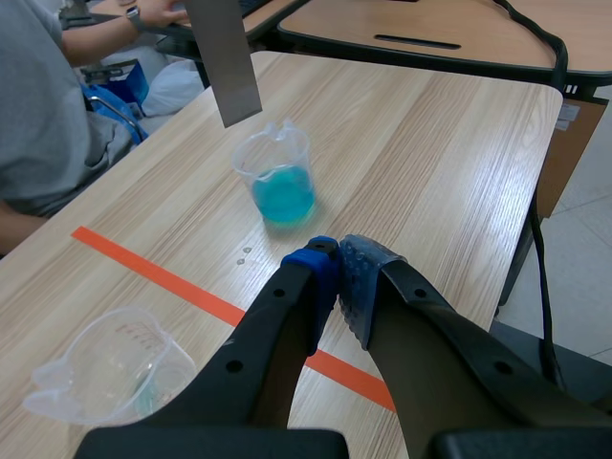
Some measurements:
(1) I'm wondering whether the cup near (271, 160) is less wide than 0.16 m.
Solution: yes
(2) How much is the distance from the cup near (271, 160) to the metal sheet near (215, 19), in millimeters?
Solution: 206 mm
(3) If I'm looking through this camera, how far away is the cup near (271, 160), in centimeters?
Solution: 49.0 cm
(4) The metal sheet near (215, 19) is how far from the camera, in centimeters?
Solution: 29.9 cm
